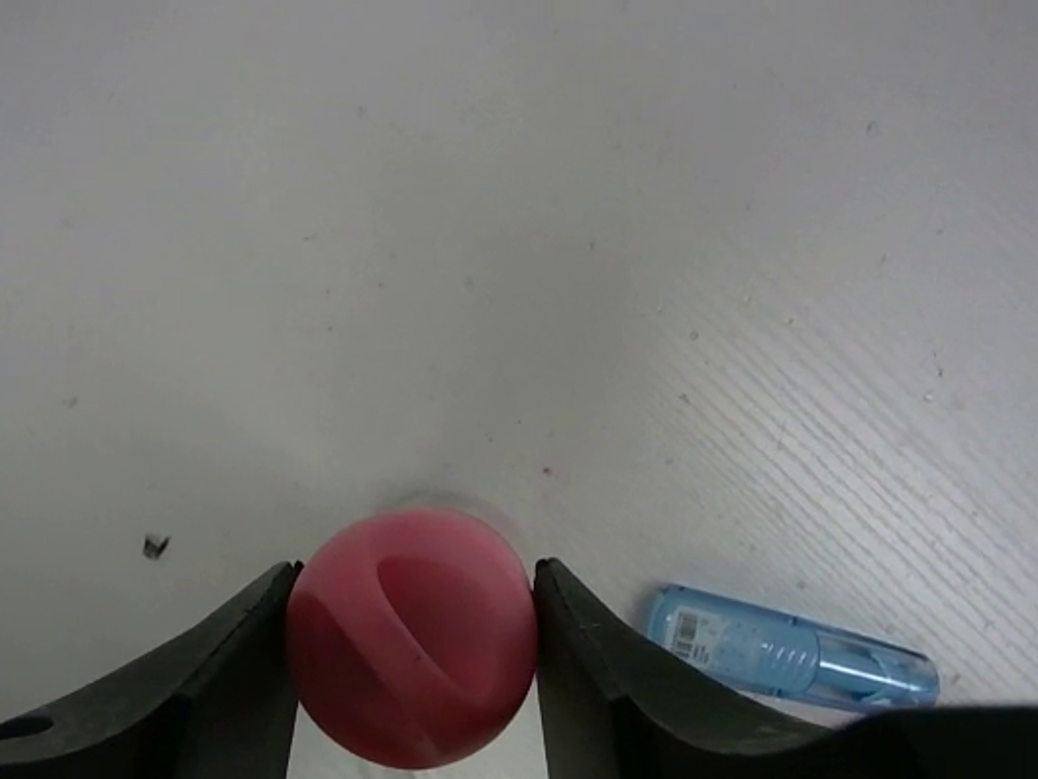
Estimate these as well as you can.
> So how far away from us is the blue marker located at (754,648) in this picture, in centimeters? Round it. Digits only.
23
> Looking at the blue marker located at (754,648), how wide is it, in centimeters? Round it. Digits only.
2
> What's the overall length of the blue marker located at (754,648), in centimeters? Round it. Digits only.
8
